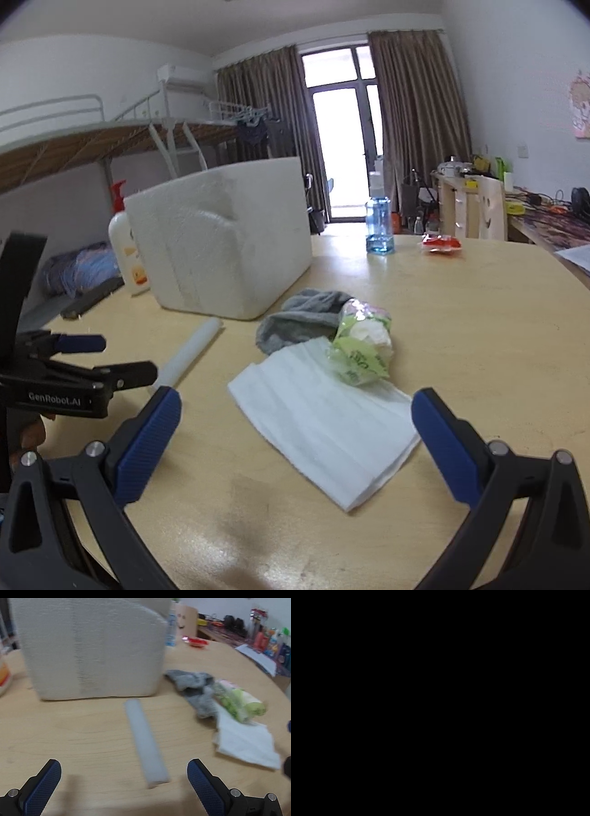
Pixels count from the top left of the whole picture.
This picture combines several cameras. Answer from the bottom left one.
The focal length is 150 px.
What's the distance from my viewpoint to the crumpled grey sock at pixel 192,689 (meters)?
0.212

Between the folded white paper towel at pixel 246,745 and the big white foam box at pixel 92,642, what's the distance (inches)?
8.5

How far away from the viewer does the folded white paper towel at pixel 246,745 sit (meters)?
0.137

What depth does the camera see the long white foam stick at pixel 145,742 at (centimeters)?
16.4

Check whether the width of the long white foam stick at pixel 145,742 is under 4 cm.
Yes

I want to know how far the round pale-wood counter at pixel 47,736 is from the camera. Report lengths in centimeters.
16.6

